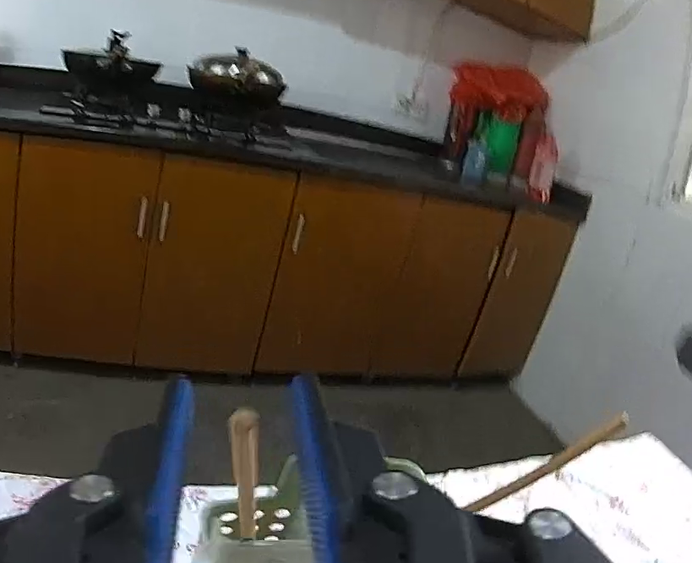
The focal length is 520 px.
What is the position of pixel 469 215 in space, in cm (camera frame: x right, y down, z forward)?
(41.3, -21.1, 168.4)

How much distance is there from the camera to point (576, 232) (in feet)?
6.310

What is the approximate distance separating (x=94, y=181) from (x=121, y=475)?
1.307m

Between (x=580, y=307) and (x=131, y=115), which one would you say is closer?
(x=131, y=115)

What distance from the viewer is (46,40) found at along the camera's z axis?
1439 mm

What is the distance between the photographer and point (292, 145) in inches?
60.29

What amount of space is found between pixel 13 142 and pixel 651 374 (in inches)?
81.43

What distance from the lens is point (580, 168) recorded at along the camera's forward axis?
1931mm

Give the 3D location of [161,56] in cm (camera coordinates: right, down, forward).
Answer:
(-62.6, -80.2, 163.0)

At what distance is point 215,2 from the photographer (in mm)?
1622

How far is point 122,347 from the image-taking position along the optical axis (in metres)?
1.424

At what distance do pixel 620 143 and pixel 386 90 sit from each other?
962 mm

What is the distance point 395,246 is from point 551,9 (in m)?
1.158

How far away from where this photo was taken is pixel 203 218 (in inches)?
53.60

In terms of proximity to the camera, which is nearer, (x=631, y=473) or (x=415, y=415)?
(x=631, y=473)

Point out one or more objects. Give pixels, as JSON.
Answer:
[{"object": "wooden stick", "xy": [243, 469]}]

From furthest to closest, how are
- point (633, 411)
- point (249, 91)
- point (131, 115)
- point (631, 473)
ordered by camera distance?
point (633, 411), point (249, 91), point (131, 115), point (631, 473)

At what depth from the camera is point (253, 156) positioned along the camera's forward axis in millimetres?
1342
